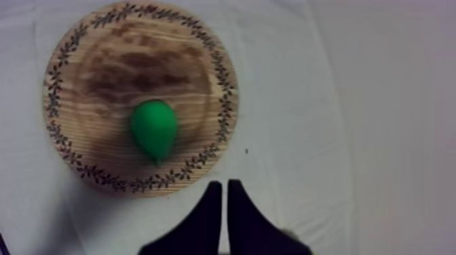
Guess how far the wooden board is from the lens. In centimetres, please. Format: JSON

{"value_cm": 33.9}

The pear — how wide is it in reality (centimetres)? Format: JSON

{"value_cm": 6.6}

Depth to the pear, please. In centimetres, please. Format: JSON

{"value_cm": 32.6}

